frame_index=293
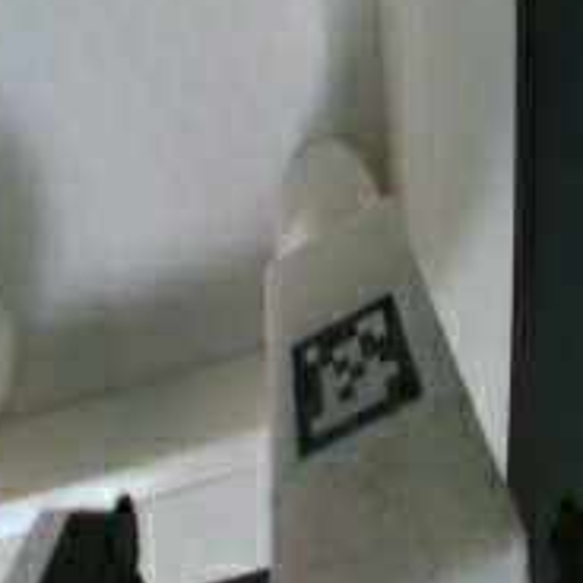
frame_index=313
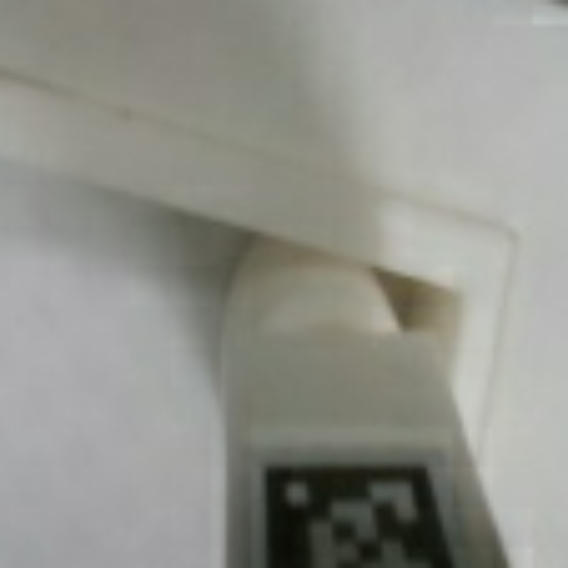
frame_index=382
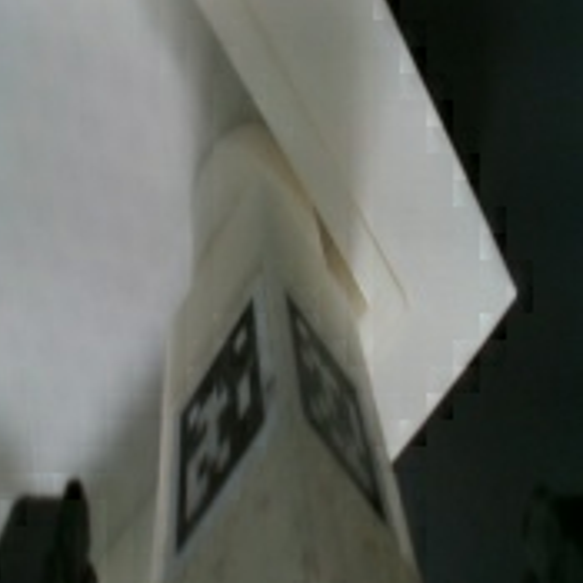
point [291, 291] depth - 9.6 cm
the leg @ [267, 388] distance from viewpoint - 8.0 cm
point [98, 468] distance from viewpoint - 16.6 cm
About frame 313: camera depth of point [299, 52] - 12.0 cm
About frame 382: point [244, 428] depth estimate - 8.1 cm
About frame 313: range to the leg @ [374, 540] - 8.2 cm
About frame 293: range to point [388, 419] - 7.8 cm
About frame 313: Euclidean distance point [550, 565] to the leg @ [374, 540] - 7.0 cm
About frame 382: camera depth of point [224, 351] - 9.6 cm
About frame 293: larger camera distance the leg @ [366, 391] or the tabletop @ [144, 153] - the tabletop
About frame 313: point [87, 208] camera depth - 14.7 cm
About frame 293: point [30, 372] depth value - 15.9 cm
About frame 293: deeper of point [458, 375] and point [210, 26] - point [210, 26]
